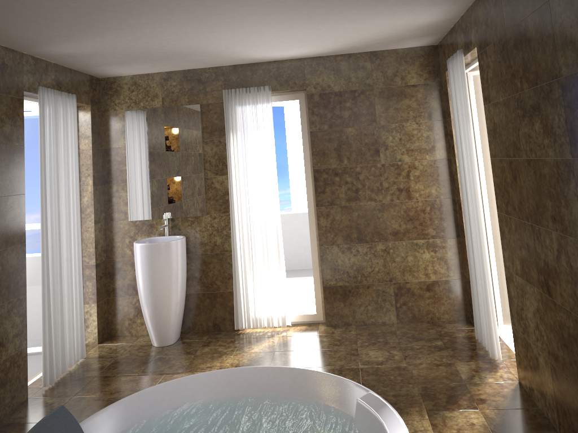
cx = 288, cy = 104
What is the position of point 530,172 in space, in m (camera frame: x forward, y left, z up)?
(2.61, -1.29, -0.37)

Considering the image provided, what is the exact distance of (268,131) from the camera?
465 cm

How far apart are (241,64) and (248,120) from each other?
0.56m

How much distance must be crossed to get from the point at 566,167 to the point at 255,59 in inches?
117

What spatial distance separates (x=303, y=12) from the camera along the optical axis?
3.27 metres

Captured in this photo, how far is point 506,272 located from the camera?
3165 mm

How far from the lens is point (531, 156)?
8.43 ft

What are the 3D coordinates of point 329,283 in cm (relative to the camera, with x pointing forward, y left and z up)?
(447, -37, -164)

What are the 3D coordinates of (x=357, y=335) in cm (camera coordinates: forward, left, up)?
(415, -58, -197)

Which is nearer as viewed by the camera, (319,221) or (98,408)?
(98,408)

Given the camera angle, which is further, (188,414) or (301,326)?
(301,326)

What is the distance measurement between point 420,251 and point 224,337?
1.92m

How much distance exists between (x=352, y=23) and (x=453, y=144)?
153cm

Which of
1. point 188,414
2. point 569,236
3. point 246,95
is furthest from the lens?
point 246,95

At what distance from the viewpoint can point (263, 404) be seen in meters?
2.92

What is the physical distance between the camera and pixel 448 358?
355 centimetres

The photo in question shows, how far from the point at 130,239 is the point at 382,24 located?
312 cm

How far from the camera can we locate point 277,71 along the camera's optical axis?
15.5ft

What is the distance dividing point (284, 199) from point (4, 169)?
691 inches

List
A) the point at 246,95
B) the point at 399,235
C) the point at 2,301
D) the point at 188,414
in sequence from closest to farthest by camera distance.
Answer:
the point at 188,414 → the point at 2,301 → the point at 399,235 → the point at 246,95

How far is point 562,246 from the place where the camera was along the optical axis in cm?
230

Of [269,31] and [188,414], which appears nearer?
[188,414]

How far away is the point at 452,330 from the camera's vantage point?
4.09 meters
